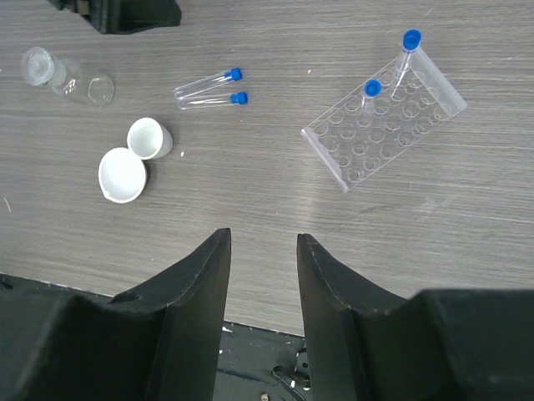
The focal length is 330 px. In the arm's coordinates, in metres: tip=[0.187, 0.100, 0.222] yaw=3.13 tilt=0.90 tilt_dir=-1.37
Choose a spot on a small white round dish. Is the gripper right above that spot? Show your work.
Small white round dish: at (121, 170)
Spot straight below the gripper: (315, 216)
Offset right in the picture ~ -0.232 m
Offset up in the picture ~ 0.051 m
Picture right, in the arm's axes = (cos(yaw), sin(yaw)) = (cos(3.13), sin(3.13)) = (-1.000, 0.012)
Picture up, in the arm's axes = (-sin(yaw), cos(yaw)) = (-0.012, -1.000)
Move = offset right * picture right + offset up * picture up = -0.232 * (-1.000, 0.012) + 0.051 * (-0.012, -1.000) = (0.231, -0.054) m
Goal = tip + move = (0.187, 0.100) + (0.231, -0.054) = (0.418, 0.046) m
Distance to move = sqrt(0.231**2 + (-0.054)**2) = 0.237 m
Lined up (within 0.02 m)? 0.237 >= 0.02, so no
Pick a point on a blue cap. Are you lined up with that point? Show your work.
Blue cap: at (412, 37)
Spot straight below the gripper: (315, 216)
Offset right in the picture ~ 0.083 m
Offset up in the picture ~ 0.141 m
Picture right, in the arm's axes = (cos(yaw), sin(yaw)) = (cos(3.13), sin(3.13)) = (-1.000, 0.012)
Picture up, in the arm's axes = (-sin(yaw), cos(yaw)) = (-0.012, -1.000)
Move = offset right * picture right + offset up * picture up = 0.083 * (-1.000, 0.012) + 0.141 * (-0.012, -1.000) = (-0.085, -0.140) m
Goal = tip + move = (0.187, 0.100) + (-0.085, -0.140) = (0.102, -0.040) m
Distance to move = sqrt((-0.085)**2 + (-0.140)**2) = 0.164 m
Lined up (within 0.02 m)? 0.164 >= 0.02, so no
